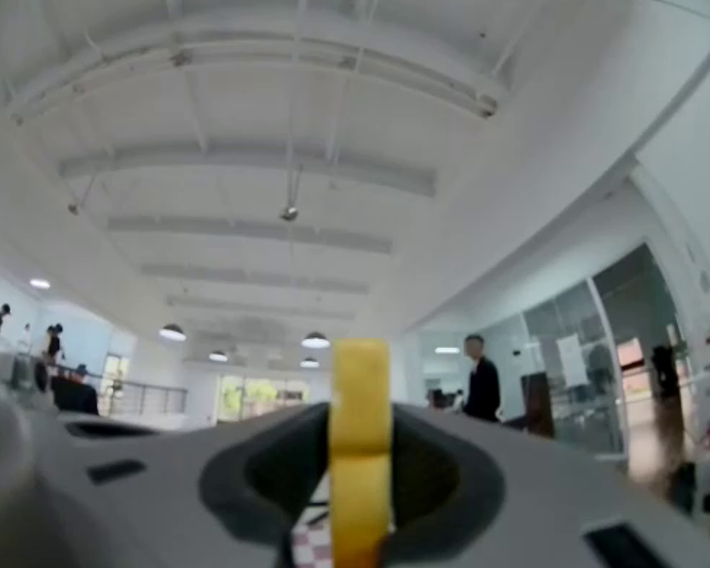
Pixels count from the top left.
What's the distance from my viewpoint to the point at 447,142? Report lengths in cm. 215 cm
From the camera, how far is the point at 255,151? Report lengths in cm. 222 cm
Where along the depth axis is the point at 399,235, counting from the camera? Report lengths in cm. 370 cm
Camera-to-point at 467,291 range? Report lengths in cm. 204 cm
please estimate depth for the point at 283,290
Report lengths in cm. 516 cm
